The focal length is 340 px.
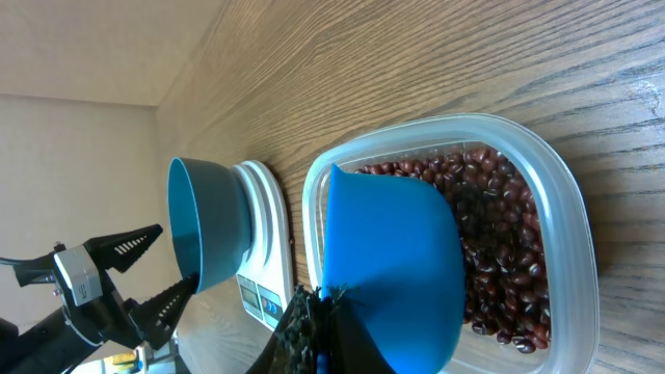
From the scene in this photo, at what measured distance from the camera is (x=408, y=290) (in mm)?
110

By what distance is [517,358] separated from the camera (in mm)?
190

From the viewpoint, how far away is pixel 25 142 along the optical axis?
92.7 centimetres

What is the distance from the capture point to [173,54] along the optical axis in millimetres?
698

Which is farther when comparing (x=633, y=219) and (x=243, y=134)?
(x=243, y=134)

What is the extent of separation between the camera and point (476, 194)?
16.2 centimetres

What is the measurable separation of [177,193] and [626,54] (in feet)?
1.517

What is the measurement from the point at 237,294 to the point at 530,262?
20.28 inches

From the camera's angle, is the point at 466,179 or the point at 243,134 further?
the point at 243,134

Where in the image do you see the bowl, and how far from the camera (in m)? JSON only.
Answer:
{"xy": [208, 217], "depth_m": 0.346}

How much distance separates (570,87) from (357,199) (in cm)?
12.2

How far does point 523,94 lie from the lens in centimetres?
17.8

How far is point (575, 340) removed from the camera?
0.106 metres

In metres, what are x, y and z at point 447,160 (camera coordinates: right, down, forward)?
(0.060, -0.013, 0.173)

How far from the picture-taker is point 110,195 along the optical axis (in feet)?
3.427

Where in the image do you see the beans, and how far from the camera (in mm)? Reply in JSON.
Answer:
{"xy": [503, 249], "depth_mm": 152}

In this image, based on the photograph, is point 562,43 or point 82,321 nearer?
point 562,43

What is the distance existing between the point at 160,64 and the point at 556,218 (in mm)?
831

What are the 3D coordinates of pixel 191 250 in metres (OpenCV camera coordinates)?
(-0.192, 0.091, 0.468)

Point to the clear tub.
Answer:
(566, 197)
